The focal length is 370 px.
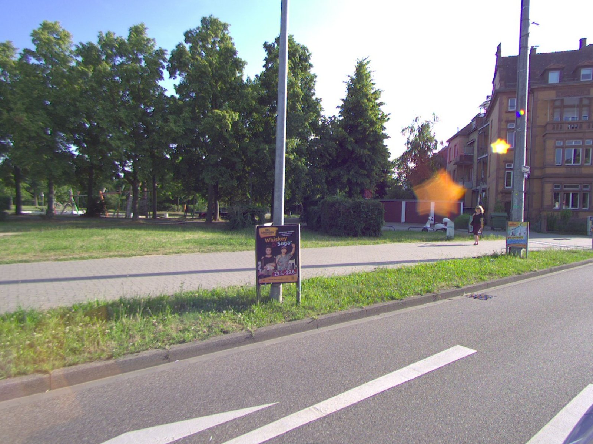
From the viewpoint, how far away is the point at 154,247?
11.0m

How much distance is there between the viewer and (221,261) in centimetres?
891

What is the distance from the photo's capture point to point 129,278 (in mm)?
6799

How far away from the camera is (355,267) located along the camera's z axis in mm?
8894

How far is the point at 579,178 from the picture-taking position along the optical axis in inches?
1197

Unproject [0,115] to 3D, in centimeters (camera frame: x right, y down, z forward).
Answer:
(-1656, -575, 2137)

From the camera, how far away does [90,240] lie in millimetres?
12628

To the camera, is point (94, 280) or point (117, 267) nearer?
point (94, 280)

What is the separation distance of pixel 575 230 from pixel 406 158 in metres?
25.9

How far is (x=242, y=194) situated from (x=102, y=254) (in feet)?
90.5

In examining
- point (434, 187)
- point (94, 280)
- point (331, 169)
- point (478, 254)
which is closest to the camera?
point (94, 280)

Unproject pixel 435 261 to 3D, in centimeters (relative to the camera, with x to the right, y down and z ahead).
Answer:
(374, 103, 974)

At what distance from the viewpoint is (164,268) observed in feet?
25.5

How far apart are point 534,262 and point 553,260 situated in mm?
1341

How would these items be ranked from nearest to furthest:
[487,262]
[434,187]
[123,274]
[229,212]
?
[123,274], [487,262], [229,212], [434,187]

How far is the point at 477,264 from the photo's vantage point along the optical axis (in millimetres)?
9847

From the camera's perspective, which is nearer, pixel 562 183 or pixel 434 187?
pixel 562 183

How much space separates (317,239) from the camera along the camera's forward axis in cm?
1532

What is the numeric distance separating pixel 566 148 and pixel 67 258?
3687cm

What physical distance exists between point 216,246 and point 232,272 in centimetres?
395

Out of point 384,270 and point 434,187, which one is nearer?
point 384,270

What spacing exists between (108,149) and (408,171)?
41828 millimetres

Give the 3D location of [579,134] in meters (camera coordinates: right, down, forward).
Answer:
(24.21, -7.22, 30.34)
